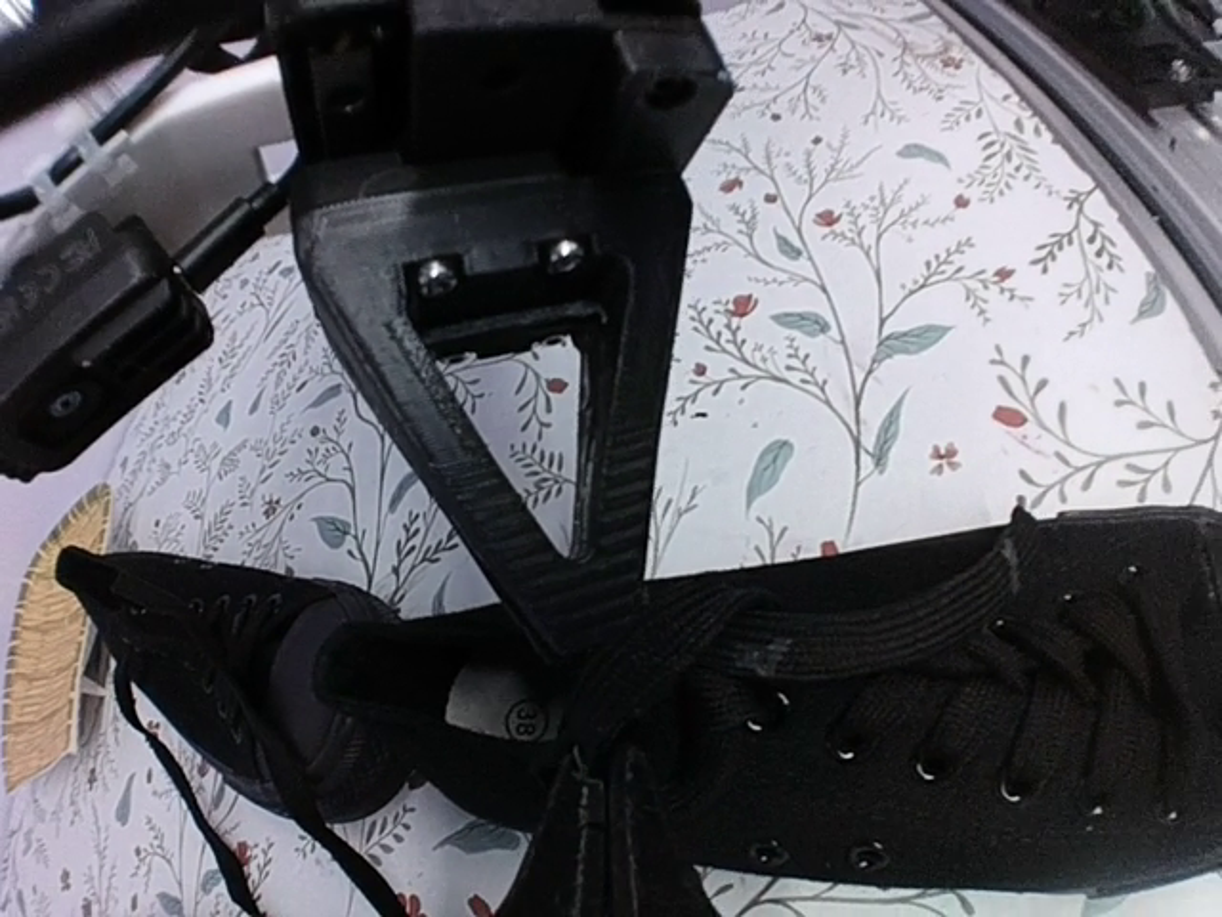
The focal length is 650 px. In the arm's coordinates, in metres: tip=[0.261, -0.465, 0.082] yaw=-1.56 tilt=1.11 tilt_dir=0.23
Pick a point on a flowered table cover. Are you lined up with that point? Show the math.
Flowered table cover: pixel (930, 335)
Where the gripper would land, going straight down: (729, 804)
Gap right in the image: about 0.085 m
Gap up in the image: about 0.133 m
Image right, in the arm's axes = (cos(yaw), sin(yaw)) = (cos(-1.56), sin(-1.56)) = (0.011, -1.000)
Image up, in the arm's axes = (-sin(yaw), cos(yaw)) = (1.000, 0.011)
Move = gap right * image right + gap up * image up = 0.085 * (0.011, -1.000) + 0.133 * (1.000, 0.011) = (0.134, -0.084) m
Target = tip + move = (0.261, -0.465) + (0.134, -0.084) = (0.395, -0.549) m
Distance to move = sqrt(0.134^2 + (-0.084)^2) = 0.158 m
Lined up (within 0.02 m)? 0.158 >= 0.02, so no
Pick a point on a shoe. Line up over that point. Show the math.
Shoe: pixel (982, 707)
Where the gripper would land, going straight down: (729, 804)
Gap right in the image: about 0.060 m
Gap up in the image: about 0.005 m
Image right, in the arm's axes = (cos(yaw), sin(yaw)) = (cos(-1.56), sin(-1.56)) = (0.011, -1.000)
Image up, in the arm's axes = (-sin(yaw), cos(yaw)) = (1.000, 0.011)
Move = gap right * image right + gap up * image up = 0.060 * (0.011, -1.000) + 0.005 * (1.000, 0.011) = (0.006, -0.060) m
Target = tip + move = (0.261, -0.465) + (0.006, -0.060) = (0.267, -0.525) m
Distance to move = sqrt(0.006^2 + (-0.060)^2) = 0.060 m
Lined up before the move (within 0.02 m)? 0.060 >= 0.02, so no
